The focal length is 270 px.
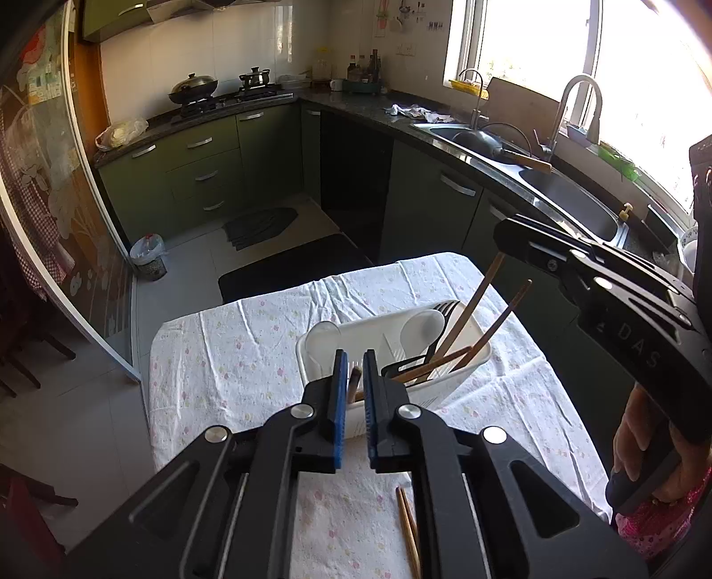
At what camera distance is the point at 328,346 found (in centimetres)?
20.2

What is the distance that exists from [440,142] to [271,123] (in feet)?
3.65

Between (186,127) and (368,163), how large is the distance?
3.406 feet

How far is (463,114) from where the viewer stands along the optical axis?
108.0cm

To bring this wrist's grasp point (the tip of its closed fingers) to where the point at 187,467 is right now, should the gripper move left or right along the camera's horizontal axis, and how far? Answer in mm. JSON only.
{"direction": "left", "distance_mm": 44}

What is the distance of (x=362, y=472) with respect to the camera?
26.0cm

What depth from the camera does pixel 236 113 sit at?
120.3cm

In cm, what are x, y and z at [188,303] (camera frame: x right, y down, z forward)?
(-88.3, 6.1, 127.8)

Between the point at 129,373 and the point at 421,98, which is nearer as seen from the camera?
the point at 129,373

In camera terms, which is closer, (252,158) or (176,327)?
(176,327)

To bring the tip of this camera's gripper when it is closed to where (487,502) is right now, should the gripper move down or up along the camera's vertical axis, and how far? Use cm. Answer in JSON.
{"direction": "down", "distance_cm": 2.1}

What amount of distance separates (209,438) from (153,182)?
5.638 feet

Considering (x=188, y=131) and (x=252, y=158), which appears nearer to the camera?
(x=188, y=131)

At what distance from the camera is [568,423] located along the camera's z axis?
283 mm

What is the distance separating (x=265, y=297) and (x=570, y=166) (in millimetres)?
1179

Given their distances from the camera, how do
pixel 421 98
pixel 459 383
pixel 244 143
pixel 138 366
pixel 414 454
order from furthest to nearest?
1. pixel 244 143
2. pixel 421 98
3. pixel 138 366
4. pixel 459 383
5. pixel 414 454

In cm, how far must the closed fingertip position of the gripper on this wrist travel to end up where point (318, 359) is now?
7.0

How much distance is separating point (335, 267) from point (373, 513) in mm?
1296

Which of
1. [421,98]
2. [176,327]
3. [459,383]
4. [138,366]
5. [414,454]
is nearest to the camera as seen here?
[414,454]

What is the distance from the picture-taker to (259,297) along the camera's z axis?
41.7cm

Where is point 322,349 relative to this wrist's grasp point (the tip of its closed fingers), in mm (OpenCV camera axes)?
(-23, 8, 69)

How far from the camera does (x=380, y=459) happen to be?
0.07m

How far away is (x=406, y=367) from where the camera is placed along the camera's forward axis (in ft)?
0.70

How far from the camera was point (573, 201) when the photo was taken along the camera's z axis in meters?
0.70

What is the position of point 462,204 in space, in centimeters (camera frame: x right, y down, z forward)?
(32.1, -25.9, 74.0)

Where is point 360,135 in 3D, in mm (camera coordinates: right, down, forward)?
(29, -658, 1021)

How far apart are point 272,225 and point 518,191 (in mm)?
1493
